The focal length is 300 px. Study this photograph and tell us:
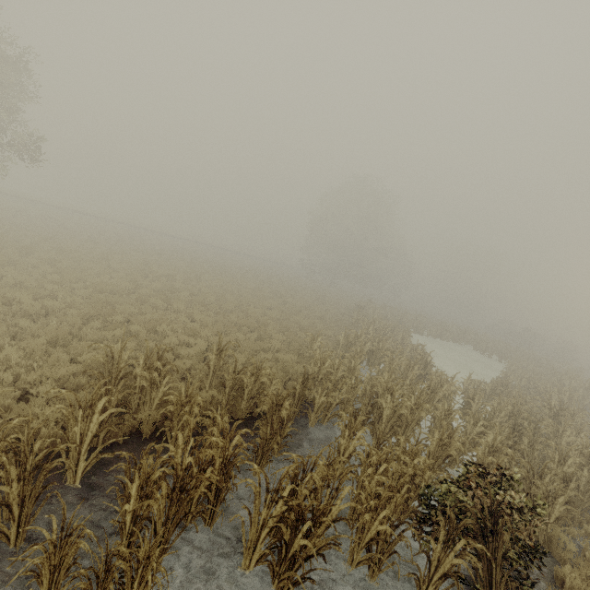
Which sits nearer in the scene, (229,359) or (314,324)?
(229,359)

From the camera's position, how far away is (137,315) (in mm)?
12297

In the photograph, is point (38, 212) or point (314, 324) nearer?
point (314, 324)

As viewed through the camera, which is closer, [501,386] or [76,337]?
[76,337]

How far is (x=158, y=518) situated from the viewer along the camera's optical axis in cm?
395

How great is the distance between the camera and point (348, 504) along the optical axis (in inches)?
185

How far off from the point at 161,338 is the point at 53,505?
21.6 ft

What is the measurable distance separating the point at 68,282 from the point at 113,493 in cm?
1118

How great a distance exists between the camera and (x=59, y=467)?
5.21m

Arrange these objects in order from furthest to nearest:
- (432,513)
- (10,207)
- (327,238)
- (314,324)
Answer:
(327,238), (10,207), (314,324), (432,513)

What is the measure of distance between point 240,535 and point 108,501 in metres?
2.30

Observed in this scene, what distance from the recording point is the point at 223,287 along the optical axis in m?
22.1

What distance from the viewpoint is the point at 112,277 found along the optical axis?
54.7 ft

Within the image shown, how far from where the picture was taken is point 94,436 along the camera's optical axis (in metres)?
4.88

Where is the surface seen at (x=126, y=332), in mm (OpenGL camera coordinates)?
(-6149, -1365, -10781)

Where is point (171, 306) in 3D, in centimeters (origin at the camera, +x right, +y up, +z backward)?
(-596, -55, -1417)

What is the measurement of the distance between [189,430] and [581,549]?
9.42m

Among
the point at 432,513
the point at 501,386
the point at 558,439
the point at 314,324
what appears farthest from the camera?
the point at 314,324

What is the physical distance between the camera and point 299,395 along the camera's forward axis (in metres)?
8.67

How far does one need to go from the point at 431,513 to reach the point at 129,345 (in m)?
8.83
